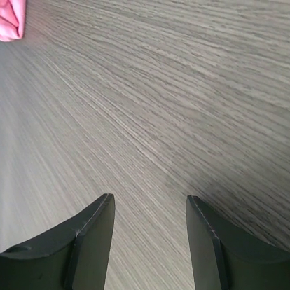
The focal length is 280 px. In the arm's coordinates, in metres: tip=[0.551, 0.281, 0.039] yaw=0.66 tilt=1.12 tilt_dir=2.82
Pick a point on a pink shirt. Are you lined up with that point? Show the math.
Pink shirt: at (3, 17)
Going straight down, the gripper lands at: (176, 197)
Gap right in the image: about -0.301 m
Gap up in the image: about 0.212 m
Image right, in the arm's axes = (cos(yaw), sin(yaw)) = (cos(0.66), sin(0.66)) = (0.790, 0.613)
Image up, in the arm's axes = (-sin(yaw), cos(yaw)) = (-0.613, 0.790)
Move = gap right * image right + gap up * image up = -0.301 * (0.790, 0.613) + 0.212 * (-0.613, 0.790) = (-0.368, -0.017) m
Goal = tip + move = (0.551, 0.281) + (-0.368, -0.017) = (0.183, 0.264) m
Distance to move = sqrt((-0.368)^2 + (-0.017)^2) = 0.368 m
Lined up (within 0.02 m)? 0.368 >= 0.02, so no
